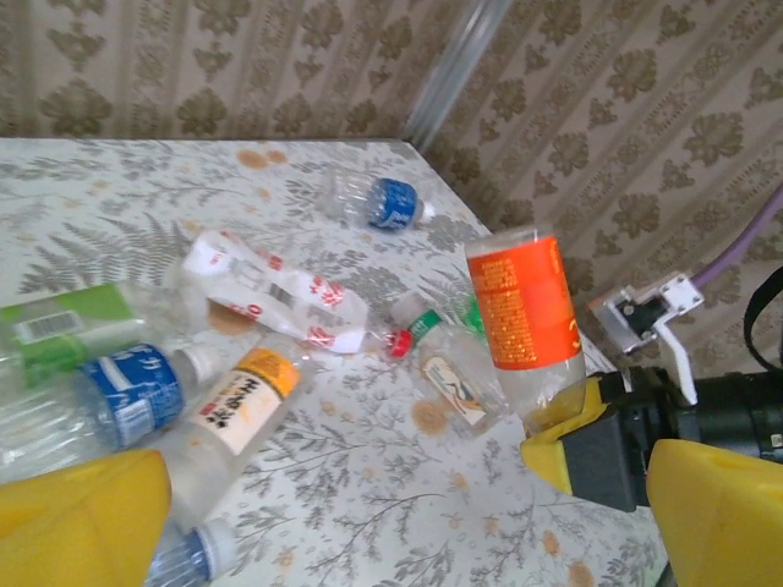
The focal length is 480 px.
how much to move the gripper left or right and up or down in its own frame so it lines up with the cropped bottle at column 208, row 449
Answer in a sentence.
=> Aligning the claw with the cropped bottle at column 208, row 449 in gripper coordinates takes 124 millimetres to the left and 154 millimetres down.
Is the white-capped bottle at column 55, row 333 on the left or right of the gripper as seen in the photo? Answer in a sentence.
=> In this image, the white-capped bottle at column 55, row 333 sits on the gripper's left.
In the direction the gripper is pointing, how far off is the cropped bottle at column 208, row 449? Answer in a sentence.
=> Along the tool axis, the cropped bottle at column 208, row 449 sits beyond the tool tip by 164 millimetres.
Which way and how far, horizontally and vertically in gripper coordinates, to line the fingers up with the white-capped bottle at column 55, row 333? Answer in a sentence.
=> To center the white-capped bottle at column 55, row 333 on the tool axis, the gripper moves 228 millimetres to the left and 88 millimetres down.
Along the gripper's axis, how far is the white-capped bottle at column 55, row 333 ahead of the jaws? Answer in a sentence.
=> For the fingertips to be even with the white-capped bottle at column 55, row 333, the arm must advance 200 millimetres.
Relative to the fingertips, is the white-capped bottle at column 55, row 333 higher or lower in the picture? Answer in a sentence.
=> In the picture, the white-capped bottle at column 55, row 333 appears higher than the fingertips.
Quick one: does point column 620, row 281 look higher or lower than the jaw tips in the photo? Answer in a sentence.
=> In the photo, point column 620, row 281 appears higher than the jaw tips.
